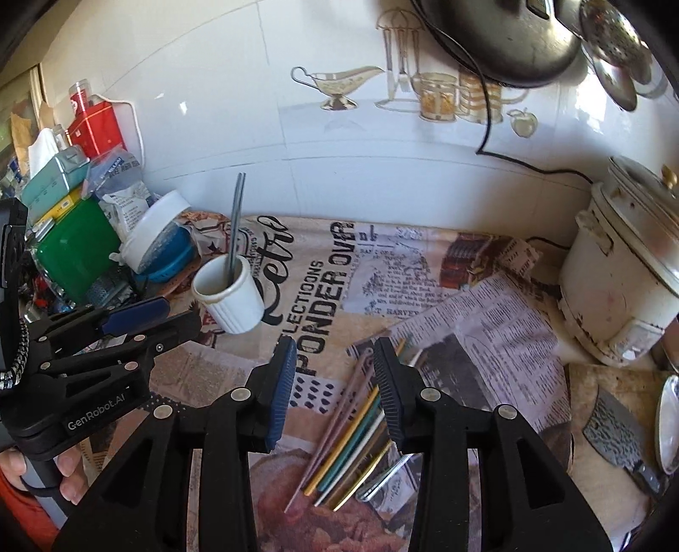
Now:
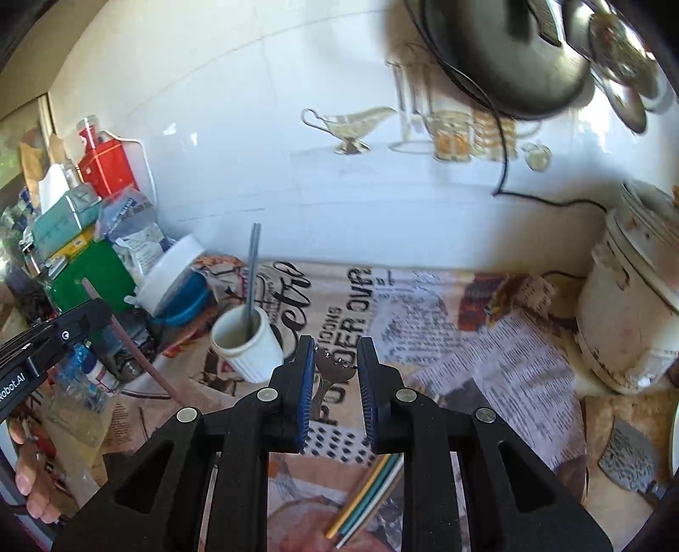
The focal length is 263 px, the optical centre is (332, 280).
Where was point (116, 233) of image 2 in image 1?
[103, 190]
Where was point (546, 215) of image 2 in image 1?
[530, 179]
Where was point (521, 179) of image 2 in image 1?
[505, 142]
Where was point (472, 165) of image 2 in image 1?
[456, 125]
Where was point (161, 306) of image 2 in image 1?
[144, 262]
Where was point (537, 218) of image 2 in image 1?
[520, 182]
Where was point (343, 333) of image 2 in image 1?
[324, 286]
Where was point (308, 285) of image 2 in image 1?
[291, 239]
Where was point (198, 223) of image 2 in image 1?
[184, 179]
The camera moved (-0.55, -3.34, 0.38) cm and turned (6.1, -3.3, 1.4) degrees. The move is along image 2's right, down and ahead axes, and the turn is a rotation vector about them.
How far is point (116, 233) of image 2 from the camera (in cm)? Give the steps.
Match in image 1: (103, 190)
Lens distortion: too large to triangulate
Depth ≈ 36.1 cm
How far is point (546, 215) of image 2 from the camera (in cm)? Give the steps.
Match in image 1: (530, 179)
Lens distortion: too large to triangulate
Depth ≈ 30.8 cm
